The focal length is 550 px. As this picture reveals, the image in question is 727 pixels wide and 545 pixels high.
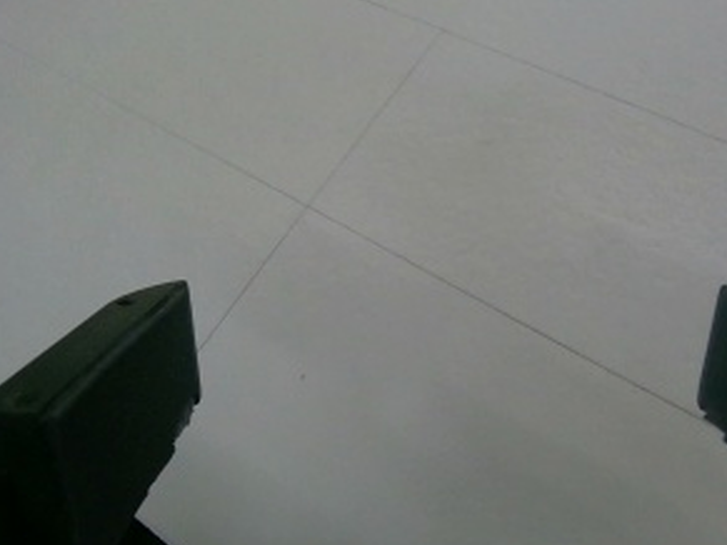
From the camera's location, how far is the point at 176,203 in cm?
20.5

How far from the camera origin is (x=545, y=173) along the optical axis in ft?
0.615

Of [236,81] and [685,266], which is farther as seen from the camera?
[236,81]

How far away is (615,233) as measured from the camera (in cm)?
17.5

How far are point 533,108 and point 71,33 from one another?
0.203 metres

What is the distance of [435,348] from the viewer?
0.559ft

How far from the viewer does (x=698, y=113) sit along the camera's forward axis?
0.187 metres

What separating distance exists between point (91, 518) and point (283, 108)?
176 millimetres

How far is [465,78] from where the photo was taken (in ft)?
0.681

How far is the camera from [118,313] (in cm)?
8.3

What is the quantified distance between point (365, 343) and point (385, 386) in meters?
0.015

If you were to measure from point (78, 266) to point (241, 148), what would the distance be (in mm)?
72

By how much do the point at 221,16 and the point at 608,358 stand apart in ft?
0.682

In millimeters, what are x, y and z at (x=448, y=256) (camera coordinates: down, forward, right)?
(-5, 181, 29)

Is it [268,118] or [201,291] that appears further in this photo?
[268,118]

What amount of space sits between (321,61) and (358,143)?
0.145ft

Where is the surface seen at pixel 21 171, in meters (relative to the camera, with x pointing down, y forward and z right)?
(-0.040, 0.221, -0.134)

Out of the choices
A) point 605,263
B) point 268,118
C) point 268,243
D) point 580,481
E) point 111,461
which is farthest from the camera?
point 268,118

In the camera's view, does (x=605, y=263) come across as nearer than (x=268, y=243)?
Yes

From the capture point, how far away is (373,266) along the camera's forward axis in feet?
0.603

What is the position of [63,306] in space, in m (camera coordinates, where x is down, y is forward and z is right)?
(0.012, 0.196, -0.104)

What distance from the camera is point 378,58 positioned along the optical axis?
217 millimetres

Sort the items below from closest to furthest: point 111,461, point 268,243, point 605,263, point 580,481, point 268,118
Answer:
point 111,461 → point 580,481 → point 605,263 → point 268,243 → point 268,118
